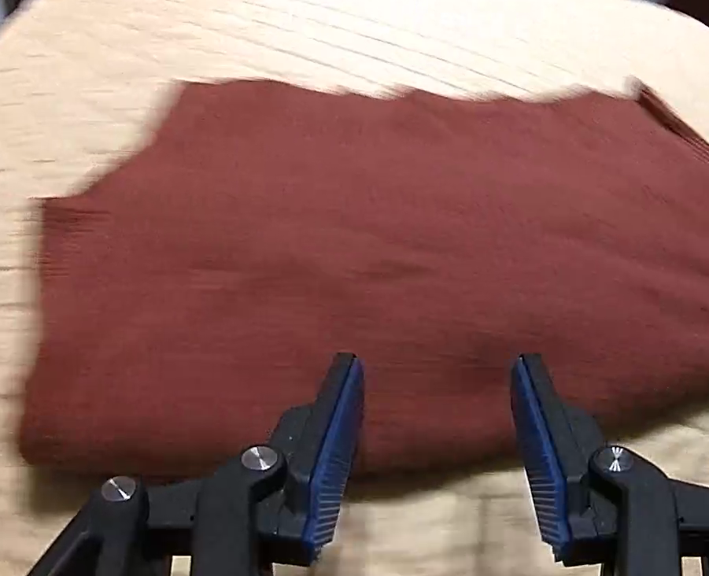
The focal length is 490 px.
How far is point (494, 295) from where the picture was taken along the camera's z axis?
154 millimetres

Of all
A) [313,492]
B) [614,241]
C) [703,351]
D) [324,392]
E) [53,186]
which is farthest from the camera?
[53,186]

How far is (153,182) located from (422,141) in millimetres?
130

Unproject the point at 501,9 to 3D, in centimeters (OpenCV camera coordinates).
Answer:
(13.1, -26.0, 38.4)

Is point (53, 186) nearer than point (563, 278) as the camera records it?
No

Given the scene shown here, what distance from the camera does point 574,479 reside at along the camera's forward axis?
0.072 metres

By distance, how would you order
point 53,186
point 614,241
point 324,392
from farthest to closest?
point 53,186 > point 614,241 > point 324,392

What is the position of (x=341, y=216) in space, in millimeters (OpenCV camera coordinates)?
(-5, -26, 180)

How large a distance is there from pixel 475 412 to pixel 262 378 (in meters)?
0.062

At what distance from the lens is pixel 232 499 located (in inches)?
2.91

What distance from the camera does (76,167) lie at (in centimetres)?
22.6

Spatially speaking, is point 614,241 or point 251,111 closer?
point 614,241

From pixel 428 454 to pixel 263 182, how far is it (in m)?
0.129

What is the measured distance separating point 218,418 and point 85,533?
6.5 centimetres

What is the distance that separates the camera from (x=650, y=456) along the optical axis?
13.5 centimetres

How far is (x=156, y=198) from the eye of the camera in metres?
0.194

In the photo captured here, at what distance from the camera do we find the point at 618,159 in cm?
22.2

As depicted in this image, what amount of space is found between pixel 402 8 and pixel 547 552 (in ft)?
1.331

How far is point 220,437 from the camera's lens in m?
0.126

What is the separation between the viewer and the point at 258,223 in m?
0.179

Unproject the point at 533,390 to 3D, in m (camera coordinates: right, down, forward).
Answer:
(0.038, 0.023, 0.099)

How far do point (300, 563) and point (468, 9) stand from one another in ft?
1.446

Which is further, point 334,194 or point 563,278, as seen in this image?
point 334,194
